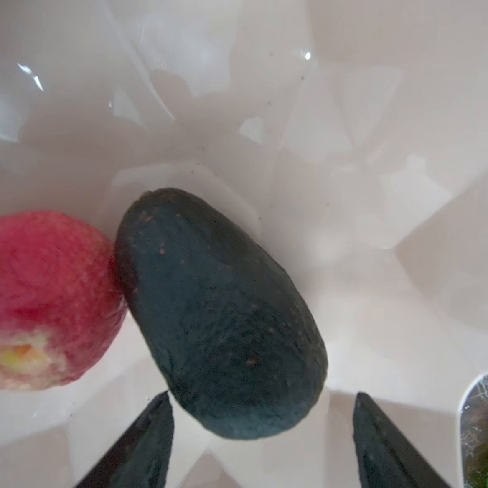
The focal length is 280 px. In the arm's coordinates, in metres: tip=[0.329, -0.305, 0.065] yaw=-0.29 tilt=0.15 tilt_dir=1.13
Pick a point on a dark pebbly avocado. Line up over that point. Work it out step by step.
Dark pebbly avocado: pixel (218, 305)
Spot straight below the gripper: (260, 412)
Error right in the picture ≈ -0.013 m
Error up in the picture ≈ 0.037 m
Picture right, in the arm's axes = (cos(yaw), sin(yaw)) = (cos(-0.29), sin(-0.29)) = (0.958, -0.286)
Picture up, in the arm's axes = (-sin(yaw), cos(yaw)) = (0.286, 0.958)
Move = error right × picture right + error up × picture up = -0.013 × (0.958, -0.286) + 0.037 × (0.286, 0.958) = (-0.002, 0.039) m
Goal = tip + move = (0.329, -0.305) + (-0.002, 0.039) = (0.327, -0.266) m
Distance to move = √((-0.002)² + 0.039²) = 0.039 m
Lined up to begin with (within 0.02 m)? 0.039 ≥ 0.02, so no
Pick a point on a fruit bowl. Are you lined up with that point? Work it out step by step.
Fruit bowl: pixel (332, 115)
Spot straight below the gripper: (260, 412)
Error right in the picture ≈ 0.024 m
Error up in the picture ≈ 0.088 m
Picture right, in the arm's axes = (cos(yaw), sin(yaw)) = (cos(-0.29), sin(-0.29)) = (0.958, -0.286)
Picture up, in the arm's axes = (-sin(yaw), cos(yaw)) = (0.286, 0.958)
Move = error right × picture right + error up × picture up = 0.024 × (0.958, -0.286) + 0.088 × (0.286, 0.958) = (0.048, 0.077) m
Goal = tip + move = (0.329, -0.305) + (0.048, 0.077) = (0.377, -0.228) m
Distance to move = √(0.048² + 0.077²) = 0.091 m
Lined up (within 0.02 m)? 0.091 ≥ 0.02, so no
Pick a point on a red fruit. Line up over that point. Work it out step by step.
Red fruit: pixel (23, 303)
Spot straight below the gripper: (260, 412)
Error right in the picture ≈ -0.066 m
Error up in the picture ≈ 0.040 m
Picture right, in the arm's axes = (cos(yaw), sin(yaw)) = (cos(-0.29), sin(-0.29)) = (0.958, -0.286)
Picture up, in the arm's axes = (-sin(yaw), cos(yaw)) = (0.286, 0.958)
Move = error right × picture right + error up × picture up = -0.066 × (0.958, -0.286) + 0.040 × (0.286, 0.958) = (-0.052, 0.057) m
Goal = tip + move = (0.329, -0.305) + (-0.052, 0.057) = (0.277, -0.248) m
Distance to move = √((-0.052)² + 0.057²) = 0.077 m
Lined up to begin with (within 0.02 m)? 0.077 ≥ 0.02, so no
